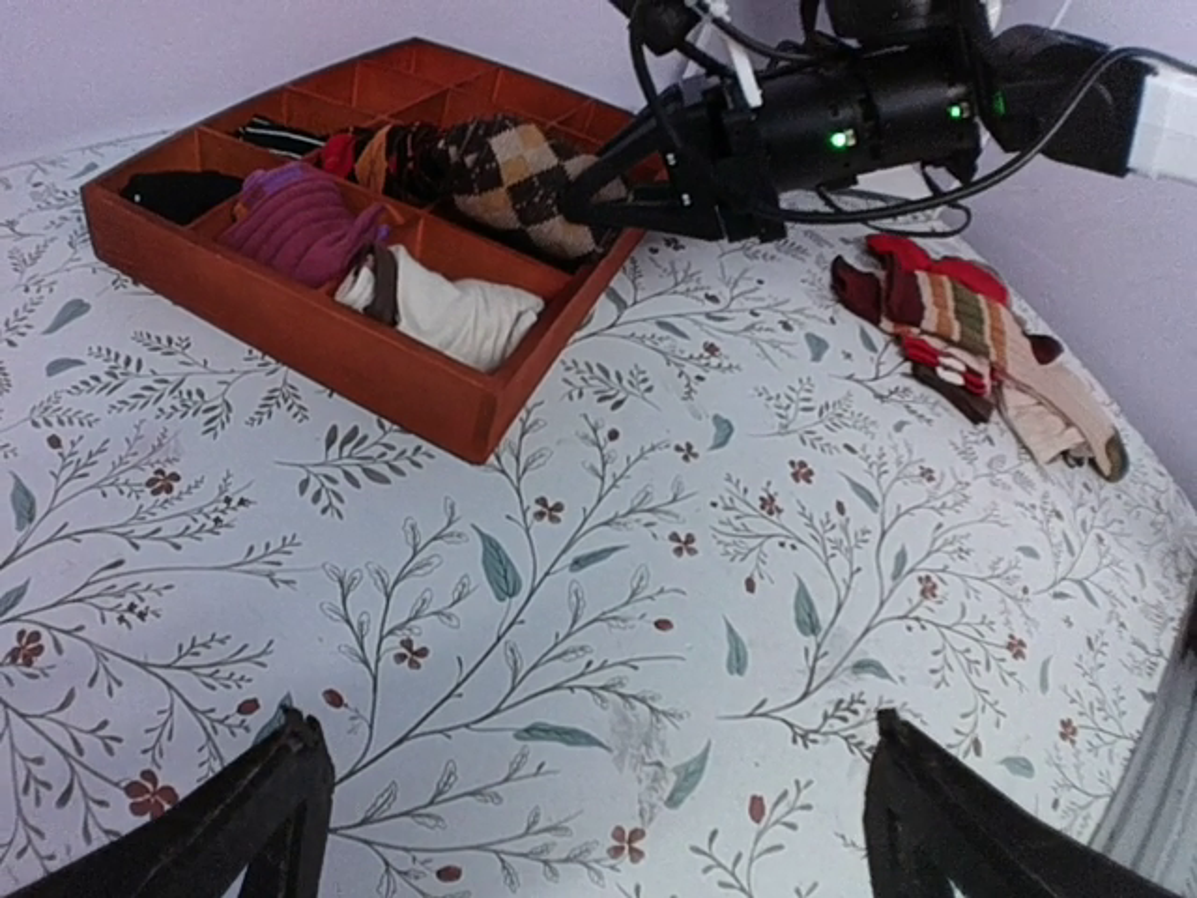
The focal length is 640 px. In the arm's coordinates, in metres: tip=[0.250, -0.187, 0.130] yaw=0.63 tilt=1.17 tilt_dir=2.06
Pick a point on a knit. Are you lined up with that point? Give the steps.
Knit: at (296, 229)
Where the gripper would land if lowered straight down: (485, 826)
Offset right in the picture ≈ -0.120 m
Offset up in the picture ≈ 0.220 m
Picture right, in the arm's axes = (cos(yaw), sin(yaw)) = (cos(0.63), sin(0.63)) = (0.808, 0.589)
Picture up, in the arm's axes = (-sin(yaw), cos(yaw)) = (-0.589, 0.808)
Move = offset right · picture right + offset up · picture up = -0.120 · (0.808, 0.589) + 0.220 · (-0.589, 0.808) = (-0.227, 0.107) m
Goal = tip + move = (0.250, -0.187) + (-0.227, 0.107) = (0.023, -0.080) m
Length of the move = √((-0.227)² + 0.107²) = 0.251 m
Lined up (within 0.02 m)? 0.251 ≥ 0.02, so no
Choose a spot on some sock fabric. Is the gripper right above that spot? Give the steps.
Sock fabric: at (475, 322)
Where the gripper would land if lowered straight down: (485, 826)
Offset right in the picture ≈ -0.029 m
Offset up in the picture ≈ 0.192 m
Picture right, in the arm's axes = (cos(yaw), sin(yaw)) = (cos(0.63), sin(0.63)) = (0.808, 0.589)
Picture up, in the arm's axes = (-sin(yaw), cos(yaw)) = (-0.589, 0.808)
Move = offset right · picture right + offset up · picture up = -0.029 · (0.808, 0.589) + 0.192 · (-0.589, 0.808) = (-0.137, 0.138) m
Goal = tip + move = (0.250, -0.187) + (-0.137, 0.138) = (0.113, -0.049) m
Length of the move = √((-0.137)² + 0.138²) = 0.194 m
Lined up (within 0.02 m)? 0.194 ≥ 0.02, so no
